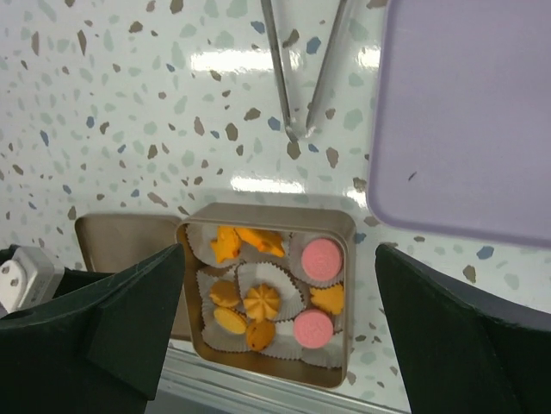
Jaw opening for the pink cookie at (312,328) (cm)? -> ~4 cm
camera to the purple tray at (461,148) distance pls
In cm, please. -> ~30 cm
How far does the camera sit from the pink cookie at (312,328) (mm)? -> ~372 mm
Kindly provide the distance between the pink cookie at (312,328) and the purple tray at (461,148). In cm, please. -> ~23 cm
